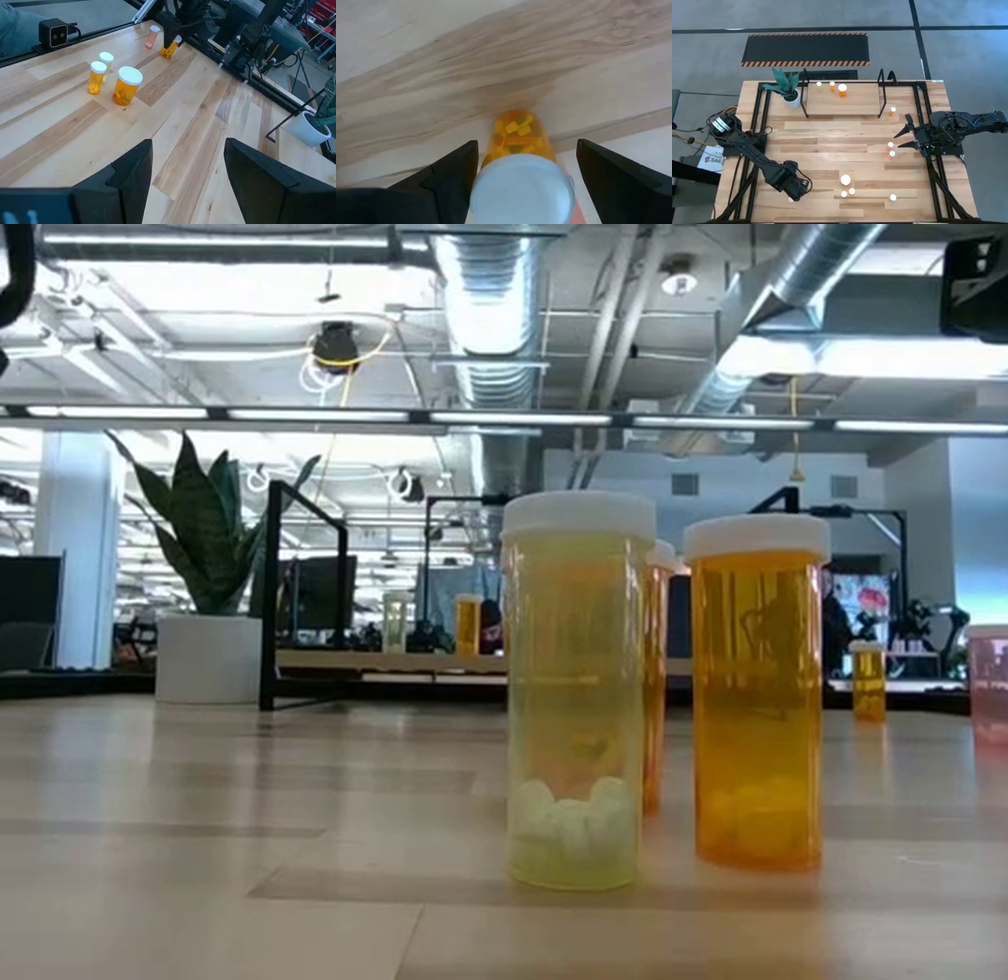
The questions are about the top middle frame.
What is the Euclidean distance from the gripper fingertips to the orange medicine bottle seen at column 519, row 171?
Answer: about 35 mm
